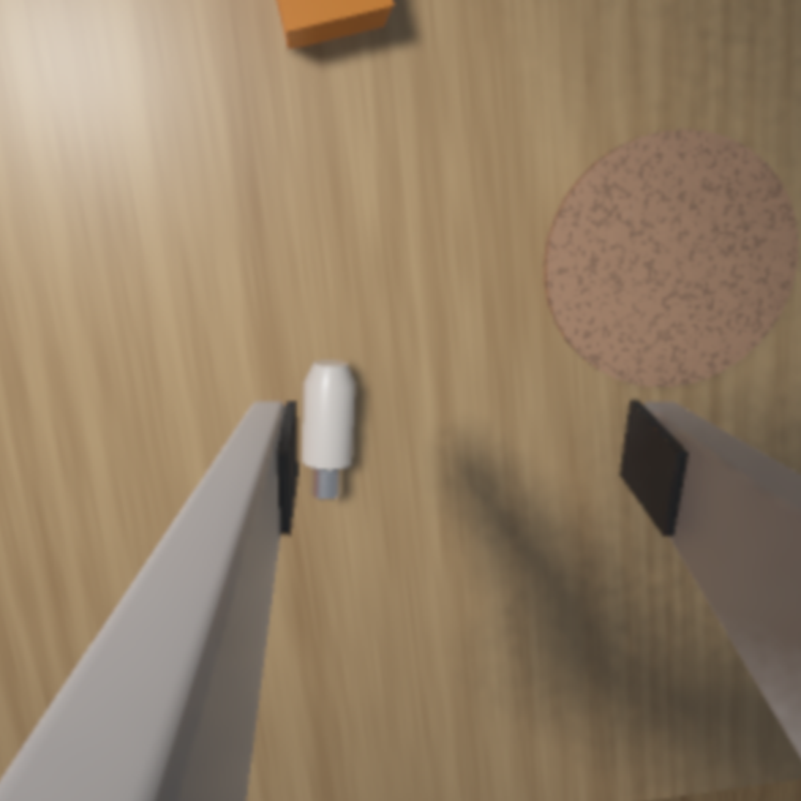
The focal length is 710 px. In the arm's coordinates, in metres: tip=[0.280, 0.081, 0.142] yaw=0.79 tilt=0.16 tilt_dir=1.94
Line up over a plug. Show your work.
Plug: pixel (328, 426)
Spot straight below the gripper: (382, 325)
Offset right in the picture: about -0.021 m
Offset up in the picture: about -0.032 m
Picture right, in the arm's axes = (cos(yaw), sin(yaw)) = (cos(0.79), sin(0.79)) = (0.704, 0.710)
Picture up, in the arm's axes = (-sin(yaw), cos(yaw)) = (-0.710, 0.704)
Move = offset right * picture right + offset up * picture up = -0.021 * (0.704, 0.710) + (-0.032) * (-0.710, 0.704) = (0.008, -0.037) m
Goal = tip + move = (0.280, 0.081) + (0.008, -0.037) = (0.288, 0.044) m
Distance to move = sqrt(0.008^2 + (-0.037)^2) = 0.038 m
Lined up already (within 0.02 m)? 0.038 >= 0.02, so no
